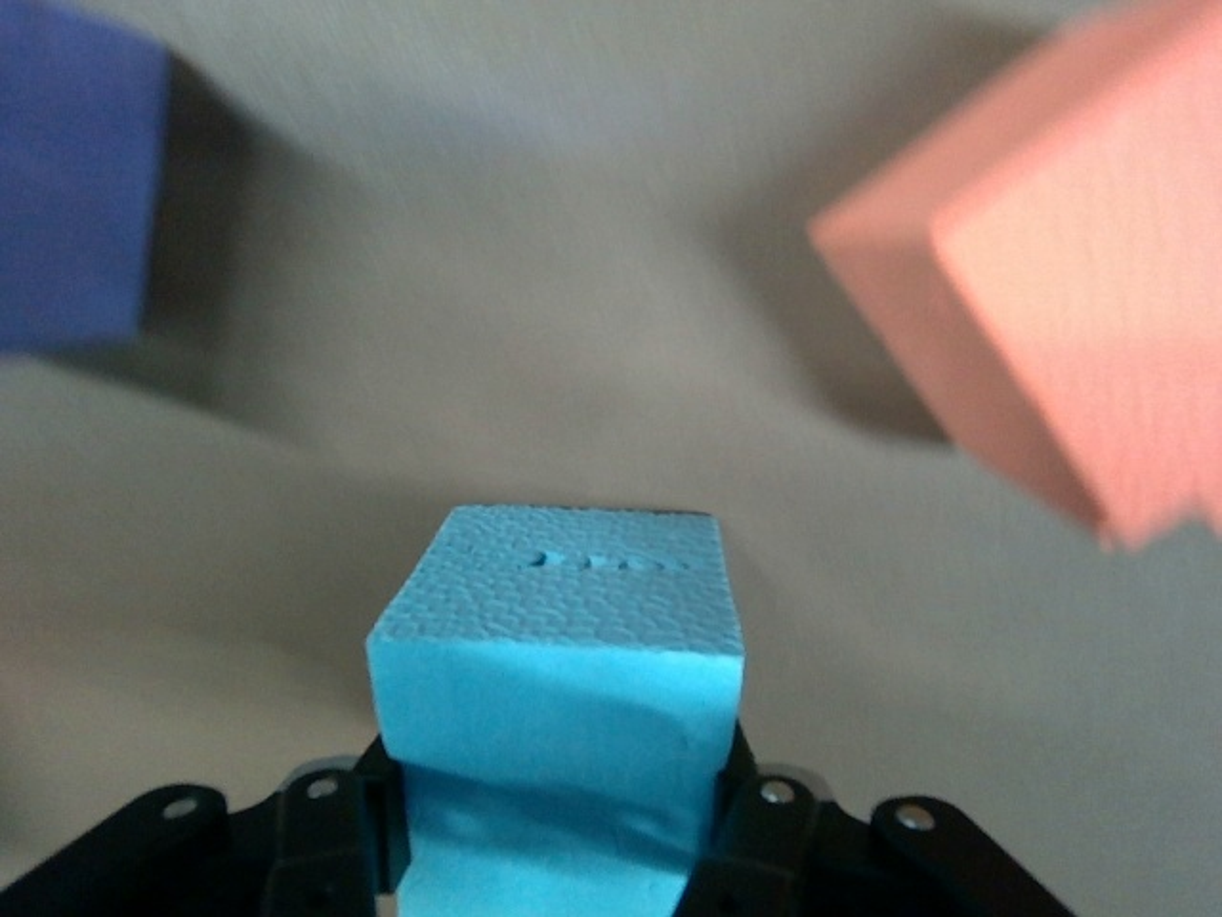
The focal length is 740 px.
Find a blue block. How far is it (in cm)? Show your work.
Position in the image: (558, 648)
Edges: (377, 711), (736, 711)
Apparent size = 736 − 377 = 359 px
Physical size ≈ 5.8 cm
Distance = focal length × physical size / apparent size = 740 × 5.8 / 359 = 12.0 cm
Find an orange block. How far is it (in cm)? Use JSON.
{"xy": [1028, 258], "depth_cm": 8.9}
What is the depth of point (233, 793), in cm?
19.5
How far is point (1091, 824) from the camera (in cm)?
18.9
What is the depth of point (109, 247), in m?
0.143
